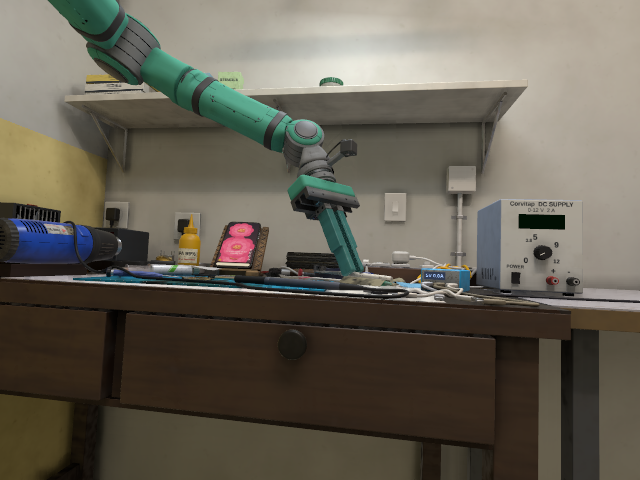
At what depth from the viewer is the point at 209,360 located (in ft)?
1.394

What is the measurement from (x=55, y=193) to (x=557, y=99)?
4.522 feet

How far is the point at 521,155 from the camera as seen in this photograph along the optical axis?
99.1 centimetres

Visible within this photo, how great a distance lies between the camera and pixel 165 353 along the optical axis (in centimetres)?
43.4

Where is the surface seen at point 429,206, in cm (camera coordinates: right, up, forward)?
(30.3, 9.3, 102.0)

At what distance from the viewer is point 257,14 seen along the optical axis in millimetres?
1139

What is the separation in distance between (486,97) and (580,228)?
16.59 inches

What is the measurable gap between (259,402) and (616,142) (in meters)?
1.090

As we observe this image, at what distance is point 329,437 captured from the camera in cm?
102.1

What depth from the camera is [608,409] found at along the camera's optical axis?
919mm

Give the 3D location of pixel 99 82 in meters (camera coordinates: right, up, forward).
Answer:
(-0.612, 0.437, 1.021)

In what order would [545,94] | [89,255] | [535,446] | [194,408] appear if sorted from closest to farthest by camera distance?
1. [535,446]
2. [194,408]
3. [89,255]
4. [545,94]

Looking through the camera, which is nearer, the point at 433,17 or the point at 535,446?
the point at 535,446

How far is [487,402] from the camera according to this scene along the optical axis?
1.234 ft

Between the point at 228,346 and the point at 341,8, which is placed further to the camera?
the point at 341,8

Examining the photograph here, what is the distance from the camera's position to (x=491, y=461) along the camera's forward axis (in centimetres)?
39.1

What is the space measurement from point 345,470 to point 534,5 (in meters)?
1.378

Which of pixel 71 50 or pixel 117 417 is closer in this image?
pixel 71 50

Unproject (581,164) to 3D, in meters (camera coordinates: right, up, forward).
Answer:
(0.687, 0.198, 0.966)

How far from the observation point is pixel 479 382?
37.8cm

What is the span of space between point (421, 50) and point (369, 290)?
2.881ft

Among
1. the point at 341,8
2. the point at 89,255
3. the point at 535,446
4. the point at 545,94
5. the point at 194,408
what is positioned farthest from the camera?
the point at 341,8

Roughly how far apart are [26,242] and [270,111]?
447mm
